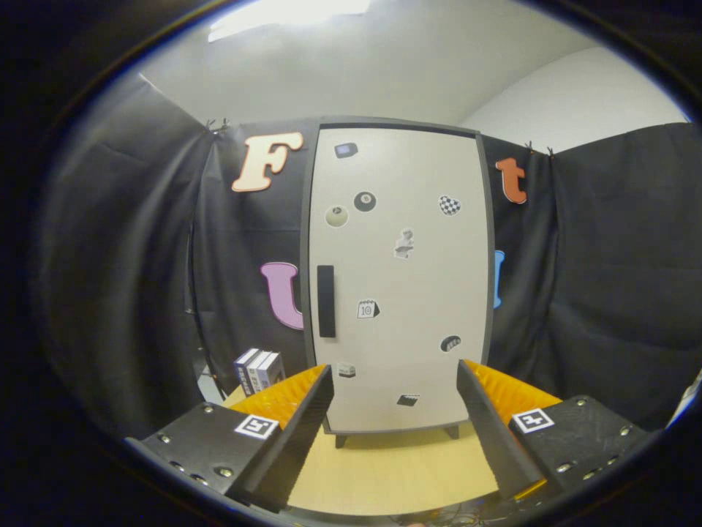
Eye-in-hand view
What's the depth of the tall white cabinet door at (398, 277) in this frame? Answer in cm. Answer in JSON.
=> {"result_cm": 45.0}
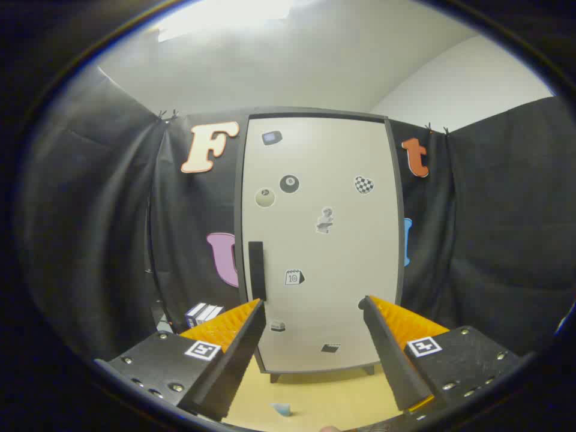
What's the depth of the spot at pixel (414, 305) in this frame? Answer in cm. Answer in JSON.
=> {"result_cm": 86.8}
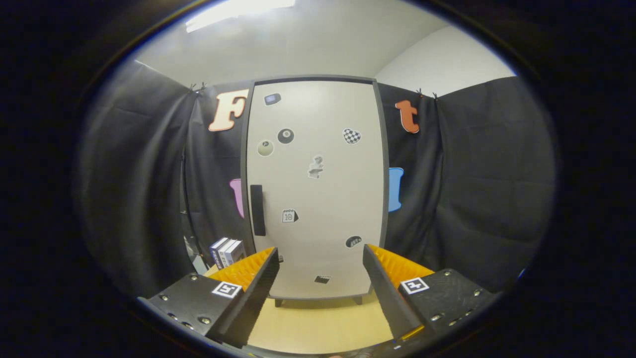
What's the depth of the small box at (229, 252) in this frame? Answer in cm. Answer in JSON.
=> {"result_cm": 60.3}
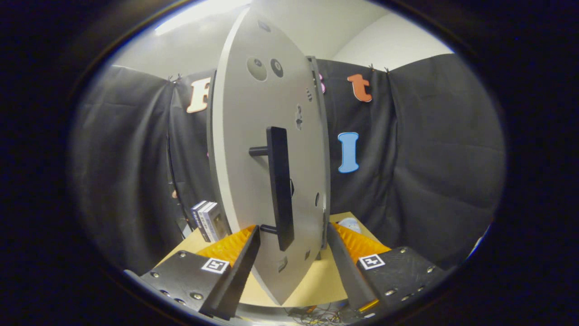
What's the depth of the spot at pixel (168, 153) in this frame? Answer in cm. Answer in JSON.
=> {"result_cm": 83.2}
